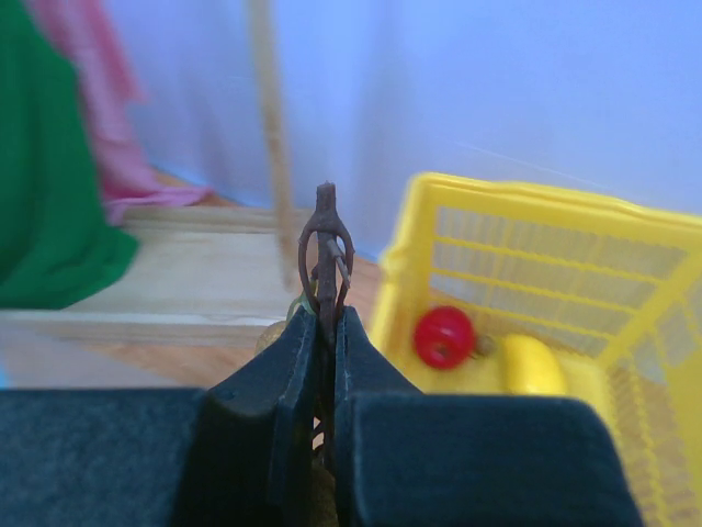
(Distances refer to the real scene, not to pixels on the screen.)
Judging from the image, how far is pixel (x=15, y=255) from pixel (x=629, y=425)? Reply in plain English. Taking depth into account, pixel (x=15, y=255) and pixel (x=629, y=425) are 81.5 cm apart.
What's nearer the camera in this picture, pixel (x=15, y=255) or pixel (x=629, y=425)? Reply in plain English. Measured from the camera, the closer of pixel (x=15, y=255) and pixel (x=629, y=425) is pixel (x=629, y=425).
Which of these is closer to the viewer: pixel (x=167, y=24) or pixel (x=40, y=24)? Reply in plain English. Of pixel (x=167, y=24) and pixel (x=40, y=24), the lower depth value goes to pixel (x=40, y=24).
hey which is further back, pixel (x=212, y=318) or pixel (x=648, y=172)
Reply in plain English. In terms of distance to the camera, between pixel (x=212, y=318) and pixel (x=648, y=172) the larger belongs to pixel (x=212, y=318).
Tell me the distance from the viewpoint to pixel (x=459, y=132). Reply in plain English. The depth of pixel (x=459, y=132) is 51.1 cm.
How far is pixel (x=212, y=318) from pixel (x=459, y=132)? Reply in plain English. The Euclidean distance from pixel (x=212, y=318) to pixel (x=459, y=132) measures 38.8 cm.
